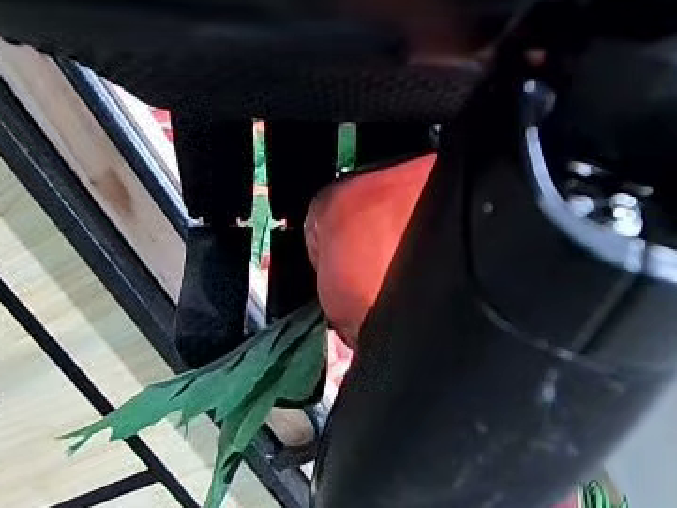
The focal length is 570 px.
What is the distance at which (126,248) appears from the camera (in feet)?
1.354

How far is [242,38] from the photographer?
2.18 inches

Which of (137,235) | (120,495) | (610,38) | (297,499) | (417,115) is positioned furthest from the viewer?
(120,495)

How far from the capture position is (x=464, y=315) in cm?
5.9

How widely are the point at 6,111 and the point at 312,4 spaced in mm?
399

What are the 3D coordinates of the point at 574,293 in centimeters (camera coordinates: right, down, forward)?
(2.2, 0.4, 5.1)

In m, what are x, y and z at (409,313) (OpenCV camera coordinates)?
(0.009, 0.007, 0.067)

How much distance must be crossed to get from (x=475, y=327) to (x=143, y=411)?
11.5cm

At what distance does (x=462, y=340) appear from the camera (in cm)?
6.1

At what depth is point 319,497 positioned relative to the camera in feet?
0.317

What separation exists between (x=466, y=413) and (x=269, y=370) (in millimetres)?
72

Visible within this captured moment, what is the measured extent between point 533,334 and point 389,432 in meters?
0.026

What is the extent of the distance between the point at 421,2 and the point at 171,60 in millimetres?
28

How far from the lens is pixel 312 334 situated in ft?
0.419

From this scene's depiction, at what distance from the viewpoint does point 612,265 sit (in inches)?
1.89

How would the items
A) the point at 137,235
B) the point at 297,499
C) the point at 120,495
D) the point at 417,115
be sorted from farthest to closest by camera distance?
the point at 120,495 → the point at 297,499 → the point at 137,235 → the point at 417,115

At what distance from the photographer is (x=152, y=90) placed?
7.9cm

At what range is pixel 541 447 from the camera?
0.208 feet

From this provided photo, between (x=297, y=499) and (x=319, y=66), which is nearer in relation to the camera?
(x=319, y=66)

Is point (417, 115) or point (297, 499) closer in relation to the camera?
point (417, 115)

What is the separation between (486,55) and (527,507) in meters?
0.056

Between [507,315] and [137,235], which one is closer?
[507,315]

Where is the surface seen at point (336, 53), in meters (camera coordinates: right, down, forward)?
(0.000, -0.020, 0.058)
